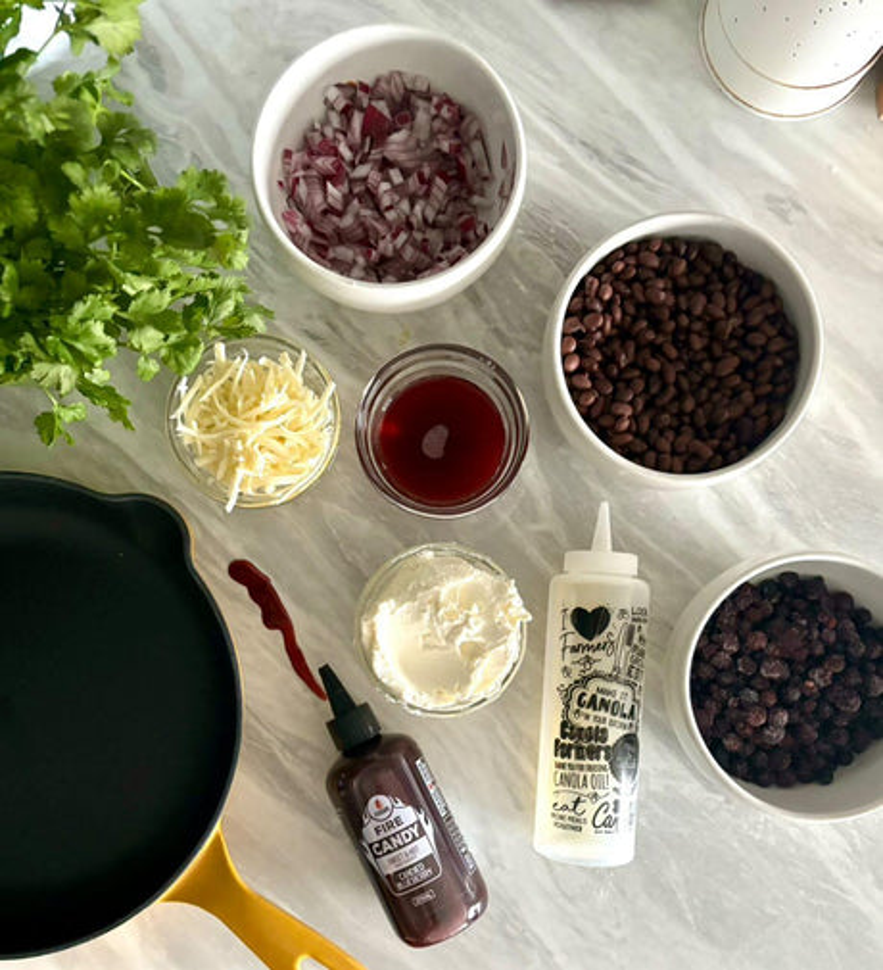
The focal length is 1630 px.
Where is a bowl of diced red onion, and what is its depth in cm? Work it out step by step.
Position in the image: (390, 168)
Opposite edges: (379, 25), (402, 310)
Span in the image = √((402 - 379)² + (310 - 25)²) = 286 px
Real span ≈ 15.3 cm
Distance = focal length × real span / span in the image = 1630 × 15.3 / 286 = 87.2 cm
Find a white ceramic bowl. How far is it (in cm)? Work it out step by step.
Position in the image: (371, 64)
Opposite edges: (344, 33), (452, 294)
Span in the image = √((452 - 344)² + (294 - 33)²) = 282 px
Real span ≈ 14.9 cm
Distance = focal length × real span / span in the image = 1630 × 14.9 / 282 = 86.1 cm
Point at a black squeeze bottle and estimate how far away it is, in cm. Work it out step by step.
Position in the image: (400, 824)
Opposite edges: (325, 667), (453, 934)
Span in the image = √((453 - 325)² + (934 - 667)²) = 296 px
Real span ≈ 15.8 cm
Distance = focal length × real span / span in the image = 1630 × 15.8 / 296 = 87.0 cm
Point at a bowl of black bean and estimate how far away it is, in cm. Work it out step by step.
Position in the image: (684, 350)
Opposite edges: (559, 423), (805, 277)
Span in the image = √((805 - 559)² + (423 - 277)²) = 286 px
Real span ≈ 15.4 cm
Distance = focal length × real span / span in the image = 1630 × 15.4 / 286 = 87.8 cm
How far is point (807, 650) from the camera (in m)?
0.89
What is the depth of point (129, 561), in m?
0.90
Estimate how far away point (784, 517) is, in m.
0.92
